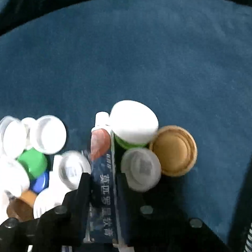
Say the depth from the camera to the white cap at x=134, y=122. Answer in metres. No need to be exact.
about 0.13 m
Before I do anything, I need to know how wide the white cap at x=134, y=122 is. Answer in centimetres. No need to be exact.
about 4 cm
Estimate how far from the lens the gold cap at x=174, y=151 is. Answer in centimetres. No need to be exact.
about 13 cm
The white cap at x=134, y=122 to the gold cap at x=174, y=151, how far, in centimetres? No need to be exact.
about 4 cm
